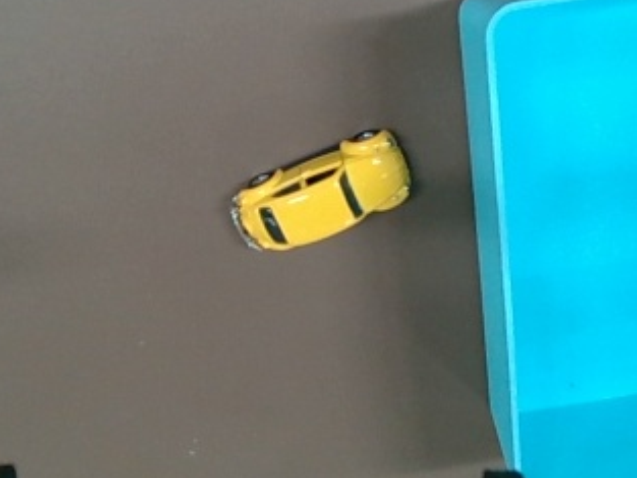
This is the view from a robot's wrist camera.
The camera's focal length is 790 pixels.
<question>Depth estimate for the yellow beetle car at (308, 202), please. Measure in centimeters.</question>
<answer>about 46.2 centimeters</answer>
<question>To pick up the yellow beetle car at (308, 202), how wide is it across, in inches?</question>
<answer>about 2.0 inches</answer>
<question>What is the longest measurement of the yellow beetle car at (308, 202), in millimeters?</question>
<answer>about 110 millimeters</answer>
